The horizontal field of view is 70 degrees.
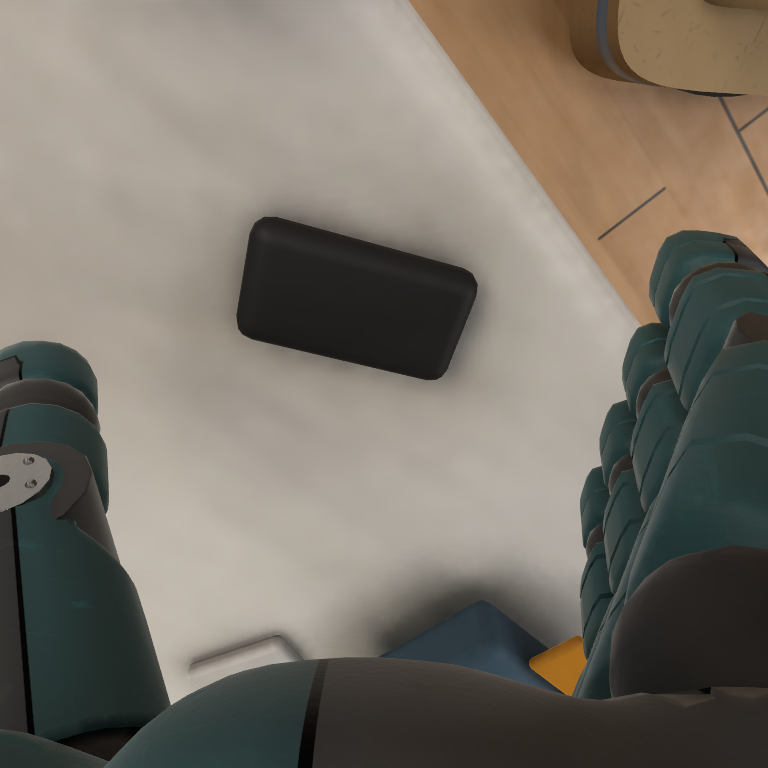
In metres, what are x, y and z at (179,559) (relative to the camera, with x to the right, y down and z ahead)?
(-0.114, 0.098, 0.304)

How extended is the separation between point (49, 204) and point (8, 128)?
1.04 inches

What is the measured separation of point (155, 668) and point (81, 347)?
0.602 feet

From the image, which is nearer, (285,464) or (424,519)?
(285,464)

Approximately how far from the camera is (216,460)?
269 mm

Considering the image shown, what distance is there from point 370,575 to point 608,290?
0.200 m

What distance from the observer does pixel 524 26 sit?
0.804m

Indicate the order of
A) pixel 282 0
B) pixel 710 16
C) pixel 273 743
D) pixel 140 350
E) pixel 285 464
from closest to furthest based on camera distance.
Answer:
pixel 273 743
pixel 282 0
pixel 140 350
pixel 285 464
pixel 710 16

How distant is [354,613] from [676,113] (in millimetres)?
922

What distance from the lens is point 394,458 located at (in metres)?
0.272

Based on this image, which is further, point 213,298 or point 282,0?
point 213,298

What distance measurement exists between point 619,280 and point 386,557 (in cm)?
87.9

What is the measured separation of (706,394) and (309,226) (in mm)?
158

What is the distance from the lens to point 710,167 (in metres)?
0.916

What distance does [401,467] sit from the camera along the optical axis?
0.902 feet

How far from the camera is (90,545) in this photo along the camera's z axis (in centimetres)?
10.0

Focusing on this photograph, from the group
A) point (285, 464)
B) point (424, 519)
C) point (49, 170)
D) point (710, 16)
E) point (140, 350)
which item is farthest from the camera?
point (710, 16)

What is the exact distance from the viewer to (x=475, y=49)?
81.7 centimetres

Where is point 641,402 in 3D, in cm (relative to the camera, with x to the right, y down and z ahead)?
(6.9, 0.5, 14.7)

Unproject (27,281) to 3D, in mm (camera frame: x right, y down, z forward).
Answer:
(-143, -41, 219)

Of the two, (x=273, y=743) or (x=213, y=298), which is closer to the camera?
(x=273, y=743)

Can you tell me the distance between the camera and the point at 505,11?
2.605ft

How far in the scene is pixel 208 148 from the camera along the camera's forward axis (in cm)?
19.6
